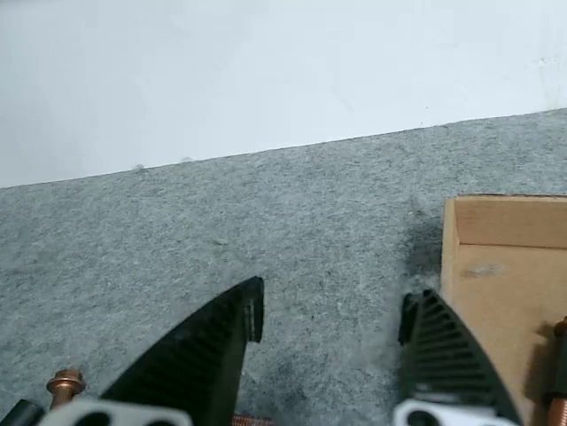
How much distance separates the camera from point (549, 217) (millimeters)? roughly 251 mm
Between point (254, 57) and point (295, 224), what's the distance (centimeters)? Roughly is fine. roughly 19 cm
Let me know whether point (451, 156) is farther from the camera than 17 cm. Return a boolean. true
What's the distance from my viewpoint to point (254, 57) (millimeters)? roughly 407 mm
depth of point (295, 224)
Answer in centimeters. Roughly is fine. roughly 34 cm
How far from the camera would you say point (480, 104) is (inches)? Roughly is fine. roughly 17 in
